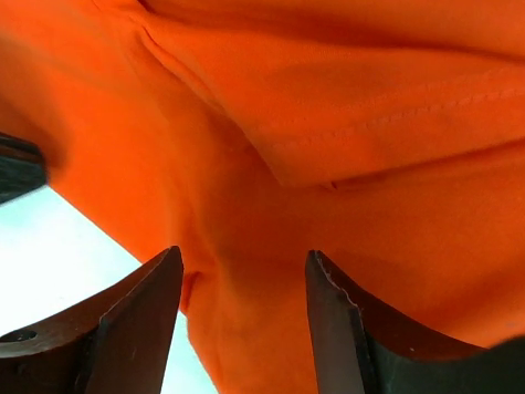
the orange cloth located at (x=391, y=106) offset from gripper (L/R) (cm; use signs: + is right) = 4.4
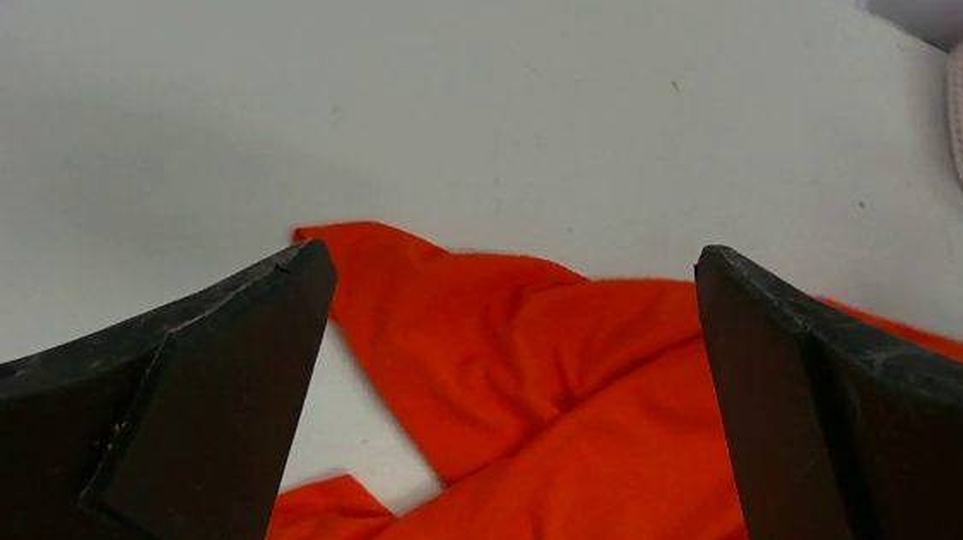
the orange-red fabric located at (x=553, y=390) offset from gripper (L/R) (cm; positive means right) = 1.6
